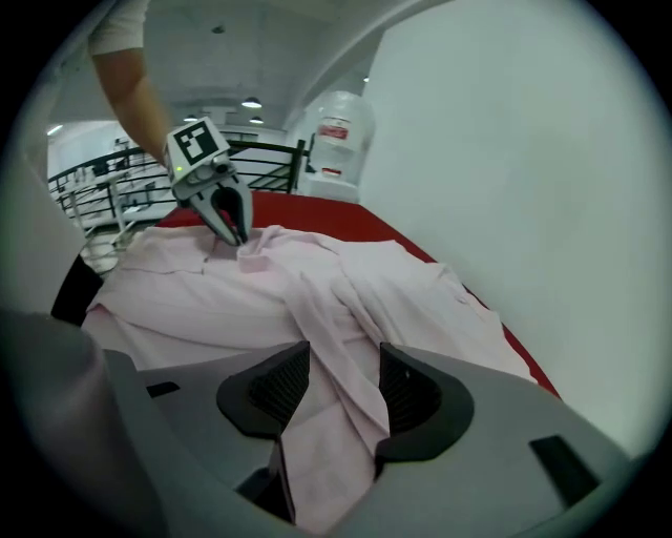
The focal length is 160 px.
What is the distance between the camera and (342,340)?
17.2 cm

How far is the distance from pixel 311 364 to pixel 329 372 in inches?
0.80

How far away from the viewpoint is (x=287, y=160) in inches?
85.81

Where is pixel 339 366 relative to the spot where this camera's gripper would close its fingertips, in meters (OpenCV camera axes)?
(0.004, 0.046, 0.036)

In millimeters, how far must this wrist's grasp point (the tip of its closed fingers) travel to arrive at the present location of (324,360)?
54

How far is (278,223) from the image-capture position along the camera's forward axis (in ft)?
1.298

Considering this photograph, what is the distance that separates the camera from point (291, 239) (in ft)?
1.029

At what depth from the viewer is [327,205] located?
0.648 m

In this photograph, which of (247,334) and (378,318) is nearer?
(247,334)

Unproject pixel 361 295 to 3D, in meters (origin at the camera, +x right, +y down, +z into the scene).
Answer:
(0.028, 0.042, 0.230)

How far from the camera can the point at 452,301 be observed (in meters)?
0.311

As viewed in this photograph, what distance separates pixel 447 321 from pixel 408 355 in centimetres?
23.4

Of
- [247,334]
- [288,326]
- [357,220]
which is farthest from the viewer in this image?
[357,220]

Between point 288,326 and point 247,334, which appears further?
point 288,326

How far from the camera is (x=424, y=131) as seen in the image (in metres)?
0.456

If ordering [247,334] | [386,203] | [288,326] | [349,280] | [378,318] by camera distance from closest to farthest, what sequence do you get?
[247,334], [288,326], [378,318], [349,280], [386,203]

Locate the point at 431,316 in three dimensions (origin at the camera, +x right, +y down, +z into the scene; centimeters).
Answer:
(14.4, 8.1, 23.4)

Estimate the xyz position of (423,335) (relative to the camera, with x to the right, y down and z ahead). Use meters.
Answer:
(0.112, 0.095, 0.196)

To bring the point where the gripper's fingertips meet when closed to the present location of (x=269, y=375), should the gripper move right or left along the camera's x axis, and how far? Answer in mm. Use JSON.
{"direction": "left", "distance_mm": 24}

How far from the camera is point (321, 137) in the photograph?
661 millimetres

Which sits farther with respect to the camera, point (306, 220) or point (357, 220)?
point (357, 220)

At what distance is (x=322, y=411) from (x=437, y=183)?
63.3 centimetres

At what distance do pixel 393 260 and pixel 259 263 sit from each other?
28.2 centimetres

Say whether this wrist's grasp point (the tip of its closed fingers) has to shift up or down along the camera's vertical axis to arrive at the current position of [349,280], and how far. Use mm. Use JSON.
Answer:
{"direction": "up", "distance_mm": 32}

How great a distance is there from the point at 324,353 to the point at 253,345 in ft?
0.242

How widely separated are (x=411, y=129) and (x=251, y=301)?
0.799 meters

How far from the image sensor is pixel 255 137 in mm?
3989
